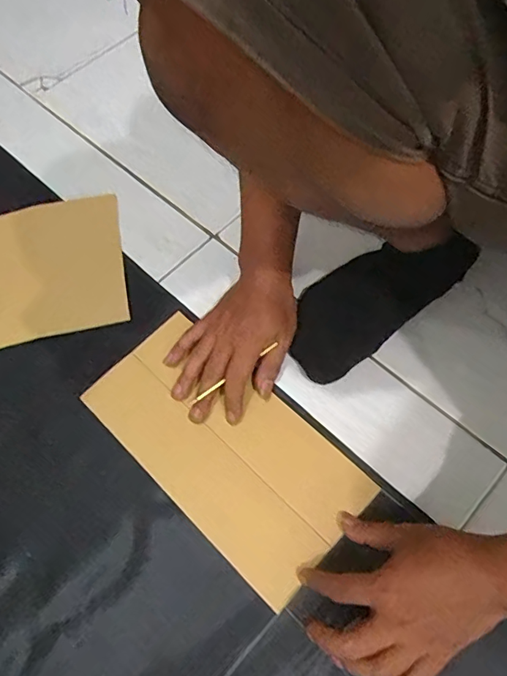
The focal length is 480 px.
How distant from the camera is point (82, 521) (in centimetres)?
47.2

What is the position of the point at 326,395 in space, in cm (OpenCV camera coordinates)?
(7.4, 5.9, 49.1)

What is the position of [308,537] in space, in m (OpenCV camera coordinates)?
(0.049, 0.178, 0.432)

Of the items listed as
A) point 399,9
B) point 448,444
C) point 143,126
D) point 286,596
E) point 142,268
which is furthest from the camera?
point 143,126

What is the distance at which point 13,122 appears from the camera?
0.710 m

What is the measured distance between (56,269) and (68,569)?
1.097 feet

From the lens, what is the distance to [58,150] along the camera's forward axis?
72.0cm

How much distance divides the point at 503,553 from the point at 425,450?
13.7 centimetres

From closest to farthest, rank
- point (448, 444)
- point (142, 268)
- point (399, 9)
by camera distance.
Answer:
point (399, 9) → point (448, 444) → point (142, 268)

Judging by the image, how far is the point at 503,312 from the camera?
0.512 metres

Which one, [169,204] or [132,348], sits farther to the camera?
[169,204]

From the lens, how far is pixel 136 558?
49.0cm

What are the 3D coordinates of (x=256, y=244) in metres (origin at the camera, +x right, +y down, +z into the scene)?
(0.003, -0.094, 0.486)

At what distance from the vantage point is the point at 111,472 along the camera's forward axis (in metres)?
0.491

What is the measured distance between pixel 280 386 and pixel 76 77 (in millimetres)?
594

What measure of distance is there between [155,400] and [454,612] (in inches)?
12.47

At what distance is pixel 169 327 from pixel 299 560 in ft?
0.882

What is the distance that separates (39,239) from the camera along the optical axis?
598 millimetres

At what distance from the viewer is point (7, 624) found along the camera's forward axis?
1.394 ft

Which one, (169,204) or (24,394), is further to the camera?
(169,204)

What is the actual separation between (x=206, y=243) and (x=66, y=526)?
34.2 cm

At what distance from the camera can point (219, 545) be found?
0.435 meters

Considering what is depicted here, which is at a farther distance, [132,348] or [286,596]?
[132,348]
